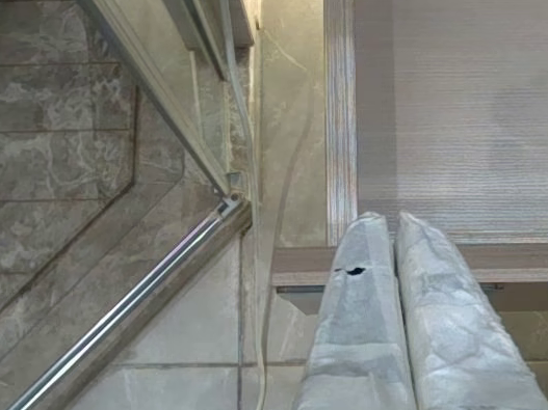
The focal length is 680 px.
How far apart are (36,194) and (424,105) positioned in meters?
0.434

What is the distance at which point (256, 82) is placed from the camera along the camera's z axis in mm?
744

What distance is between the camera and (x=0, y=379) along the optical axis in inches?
26.44

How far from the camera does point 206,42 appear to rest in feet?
2.065

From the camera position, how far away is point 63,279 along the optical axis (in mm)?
698

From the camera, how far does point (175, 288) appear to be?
69.1cm

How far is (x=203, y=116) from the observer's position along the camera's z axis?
2.301ft

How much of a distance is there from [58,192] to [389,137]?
39.3 centimetres

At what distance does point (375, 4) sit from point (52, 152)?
0.399 meters

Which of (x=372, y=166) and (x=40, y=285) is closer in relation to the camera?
(x=372, y=166)

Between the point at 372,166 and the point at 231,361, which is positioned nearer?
the point at 372,166

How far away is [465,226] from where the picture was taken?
453 mm

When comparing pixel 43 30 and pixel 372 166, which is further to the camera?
pixel 43 30

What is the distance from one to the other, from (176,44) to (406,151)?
0.685 feet

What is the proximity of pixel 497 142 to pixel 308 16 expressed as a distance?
35.3 cm

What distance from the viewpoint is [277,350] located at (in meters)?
0.683

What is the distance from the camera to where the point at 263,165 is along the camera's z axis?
730 millimetres

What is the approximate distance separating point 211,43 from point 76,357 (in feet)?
1.077

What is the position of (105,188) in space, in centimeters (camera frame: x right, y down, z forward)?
(-17.4, -1.8, 71.9)

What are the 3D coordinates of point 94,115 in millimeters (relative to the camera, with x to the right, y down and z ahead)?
(-189, -95, 740)

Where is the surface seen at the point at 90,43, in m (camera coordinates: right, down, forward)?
(-0.195, -0.175, 0.757)
